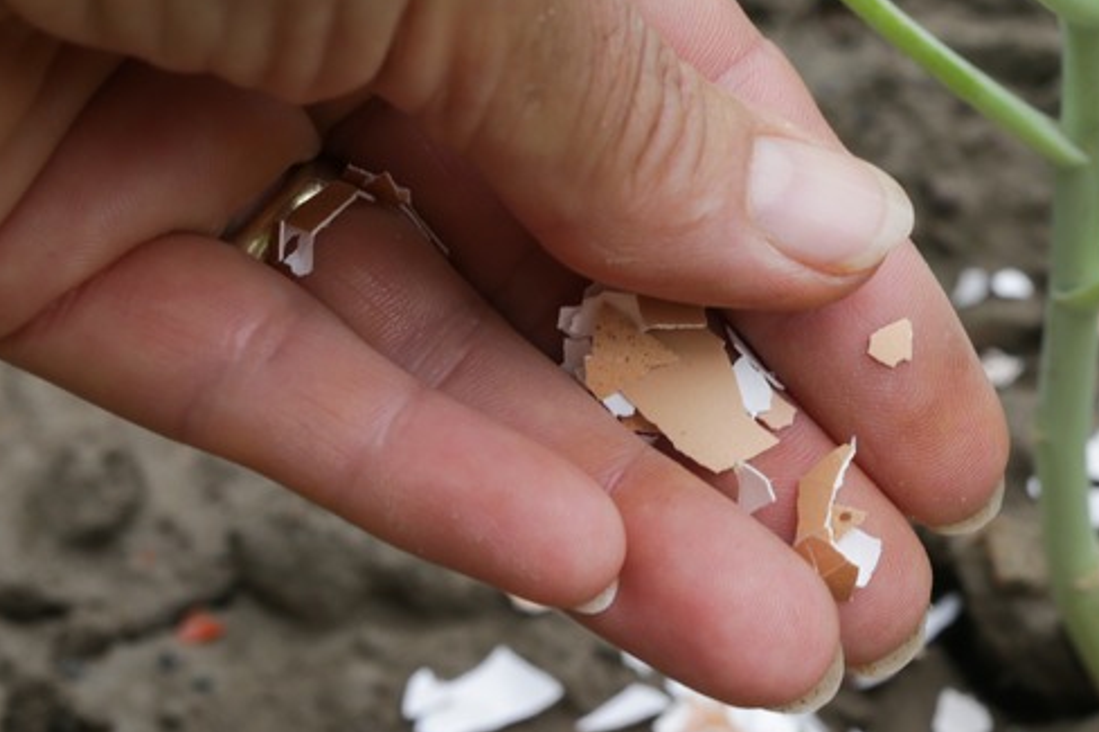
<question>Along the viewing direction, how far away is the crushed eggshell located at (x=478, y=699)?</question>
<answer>Its depth is about 345 mm.</answer>
